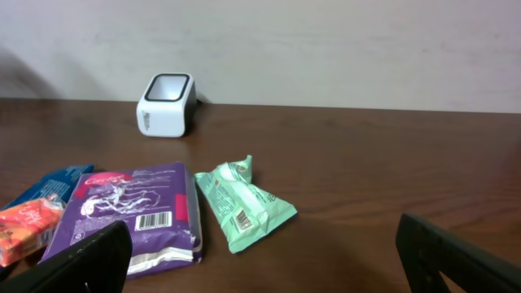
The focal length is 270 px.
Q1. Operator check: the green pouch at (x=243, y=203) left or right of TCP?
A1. left

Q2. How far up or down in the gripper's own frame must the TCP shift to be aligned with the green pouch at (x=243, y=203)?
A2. 10.8 cm down

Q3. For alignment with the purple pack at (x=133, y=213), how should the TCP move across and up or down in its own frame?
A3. 11.8 cm left, 9.1 cm down

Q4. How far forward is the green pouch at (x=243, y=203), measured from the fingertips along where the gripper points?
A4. approximately 16.7 cm

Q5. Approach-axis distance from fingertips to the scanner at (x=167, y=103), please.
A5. approximately 37.9 cm

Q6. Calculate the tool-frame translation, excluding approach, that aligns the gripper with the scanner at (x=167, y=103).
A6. 16.2 cm left, 5.5 cm down

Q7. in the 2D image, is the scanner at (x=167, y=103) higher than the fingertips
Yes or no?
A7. yes

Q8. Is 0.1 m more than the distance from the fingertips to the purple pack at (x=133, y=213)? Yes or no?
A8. no

